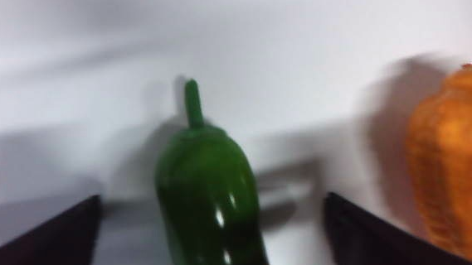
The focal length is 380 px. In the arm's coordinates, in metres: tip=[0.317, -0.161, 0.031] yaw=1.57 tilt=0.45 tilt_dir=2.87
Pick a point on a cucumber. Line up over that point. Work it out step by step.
Cucumber: at (215, 230)
Where the gripper would land: (212, 207)
Offset right in the image ≈ -0.002 m
Offset up in the image ≈ -0.003 m
Image right, in the arm's axes = (cos(yaw), sin(yaw)) = (cos(1.57), sin(1.57)) = (0.001, 1.000)
Image up, in the arm's axes = (-sin(yaw), cos(yaw)) = (-1.000, 0.001)
Move = offset right × image right + offset up × image up = -0.002 × (0.001, 1.000) + (-0.003) × (-1.000, 0.001) = (0.003, -0.002) m
Target = tip + move = (0.317, -0.161) + (0.003, -0.002) = (0.320, -0.163) m
Distance to move = √(0.003² + (-0.002)²) = 0.004 m
Lined up before moving (within 0.02 m)? 0.004 < 0.02, so yes
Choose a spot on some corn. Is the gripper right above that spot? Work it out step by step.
Corn: at (442, 164)
Where the gripper would land: (212, 207)
Offset right in the image ≈ 0.066 m
Offset up in the image ≈ 0.015 m
Image right, in the arm's axes = (cos(yaw), sin(yaw)) = (cos(1.57), sin(1.57)) = (0.001, 1.000)
Image up, in the arm's axes = (-sin(yaw), cos(yaw)) = (-1.000, 0.001)
Move = offset right × image right + offset up × image up = 0.066 × (0.001, 1.000) + 0.015 × (-1.000, 0.001) = (-0.015, 0.066) m
Target = tip + move = (0.317, -0.161) + (-0.015, 0.066) = (0.302, -0.095) m
Distance to move = √((-0.015)² + 0.066²) = 0.068 m
Lined up (within 0.02 m)? 0.068 ≥ 0.02, so no
